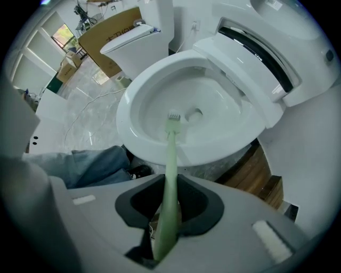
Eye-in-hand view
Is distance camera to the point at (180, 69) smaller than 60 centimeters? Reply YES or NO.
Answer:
YES
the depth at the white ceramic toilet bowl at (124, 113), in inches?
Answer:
Approximately 7.4 inches.
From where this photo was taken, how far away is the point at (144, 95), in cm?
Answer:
22.9 centimeters.
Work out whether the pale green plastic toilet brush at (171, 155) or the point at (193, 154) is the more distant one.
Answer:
It would be the point at (193, 154).
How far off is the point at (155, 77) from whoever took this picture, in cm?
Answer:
I'd say 22.1 centimeters.
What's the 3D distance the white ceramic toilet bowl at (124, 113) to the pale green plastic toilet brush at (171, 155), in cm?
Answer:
roughly 16.6 centimeters
